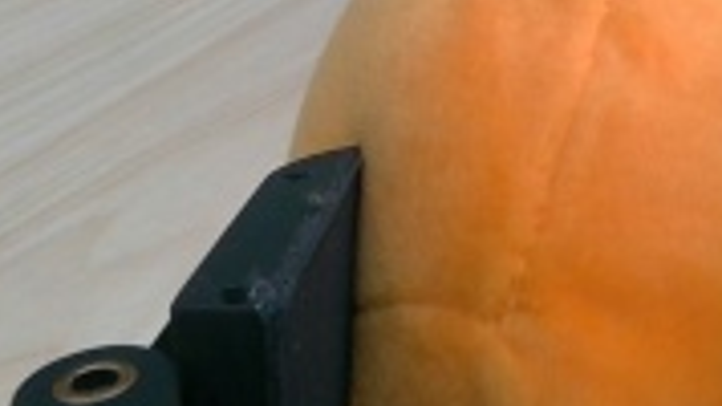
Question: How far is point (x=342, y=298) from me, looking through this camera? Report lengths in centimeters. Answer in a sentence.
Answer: Point (x=342, y=298) lies at roughly 9.0 cm from the camera.

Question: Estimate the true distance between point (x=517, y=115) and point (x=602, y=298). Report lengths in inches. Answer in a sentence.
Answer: The distance separating point (x=517, y=115) and point (x=602, y=298) is roughly 0.8 in.

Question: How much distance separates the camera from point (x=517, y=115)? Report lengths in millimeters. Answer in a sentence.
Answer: The camera sees point (x=517, y=115) at a depth of 86 mm.

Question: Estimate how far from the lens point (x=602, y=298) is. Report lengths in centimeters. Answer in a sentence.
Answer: Point (x=602, y=298) sits 8.2 cm from the camera.

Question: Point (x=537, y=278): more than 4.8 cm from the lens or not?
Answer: yes

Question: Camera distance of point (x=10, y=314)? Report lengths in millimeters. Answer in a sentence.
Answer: Point (x=10, y=314) appears at a camera distance of 206 mm.

